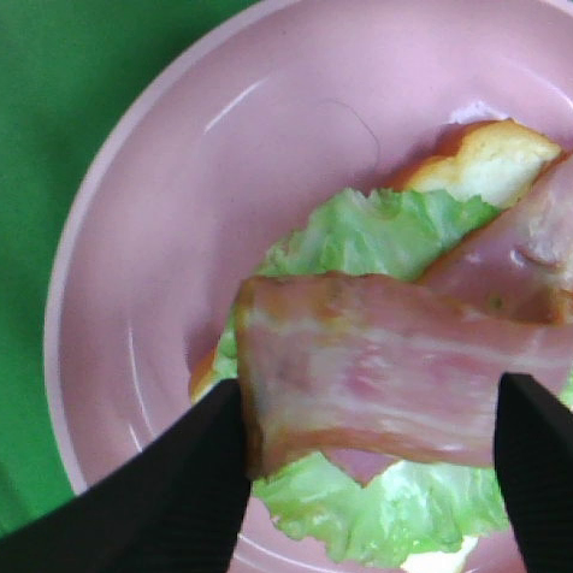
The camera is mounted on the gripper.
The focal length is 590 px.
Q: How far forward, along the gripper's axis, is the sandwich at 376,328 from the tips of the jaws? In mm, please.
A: 7 millimeters.
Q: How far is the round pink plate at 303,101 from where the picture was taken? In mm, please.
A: 176 millimeters.
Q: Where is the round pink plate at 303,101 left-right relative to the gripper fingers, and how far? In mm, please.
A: Left: 19 millimeters.
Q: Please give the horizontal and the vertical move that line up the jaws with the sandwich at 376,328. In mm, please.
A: Right: 1 millimeter / up: 17 millimeters.
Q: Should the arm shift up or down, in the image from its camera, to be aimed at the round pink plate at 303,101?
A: Up.
